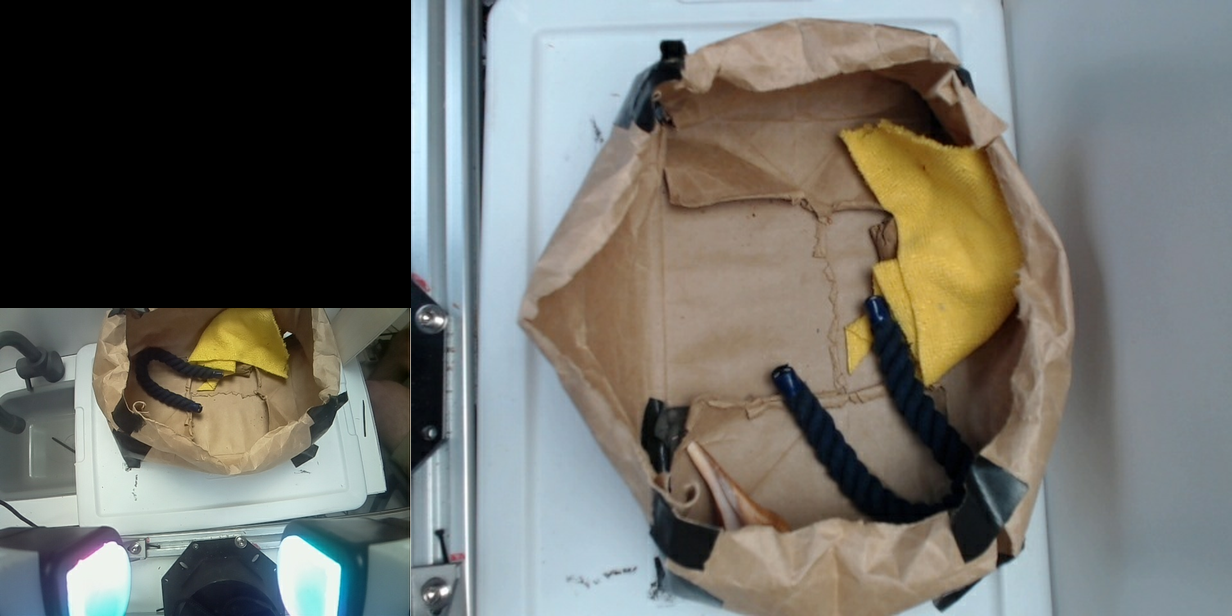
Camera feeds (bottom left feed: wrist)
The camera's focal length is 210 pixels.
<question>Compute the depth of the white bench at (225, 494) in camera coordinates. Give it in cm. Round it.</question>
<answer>Somewhere near 29 centimeters.</answer>
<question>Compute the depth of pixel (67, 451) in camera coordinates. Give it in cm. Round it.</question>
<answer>Somewhere near 33 centimeters.</answer>
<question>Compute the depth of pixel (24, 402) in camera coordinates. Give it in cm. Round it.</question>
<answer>Somewhere near 33 centimeters.</answer>
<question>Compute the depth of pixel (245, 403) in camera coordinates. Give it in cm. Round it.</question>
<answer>Somewhere near 30 centimeters.</answer>
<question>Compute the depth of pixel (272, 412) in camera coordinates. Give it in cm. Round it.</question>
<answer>Somewhere near 29 centimeters.</answer>
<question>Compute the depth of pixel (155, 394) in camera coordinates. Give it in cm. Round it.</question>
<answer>Somewhere near 30 centimeters.</answer>
